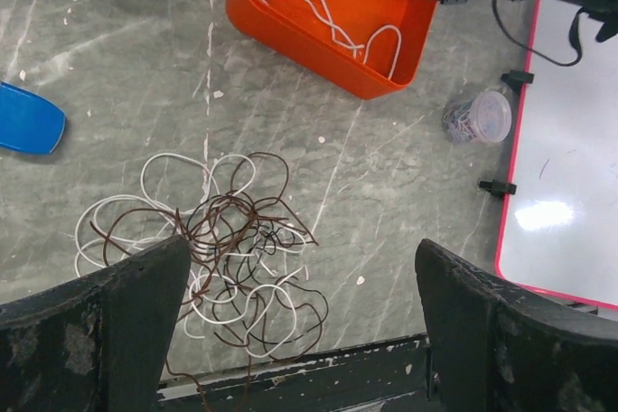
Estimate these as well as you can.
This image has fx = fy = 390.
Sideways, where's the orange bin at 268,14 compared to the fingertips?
Left 0.04 metres
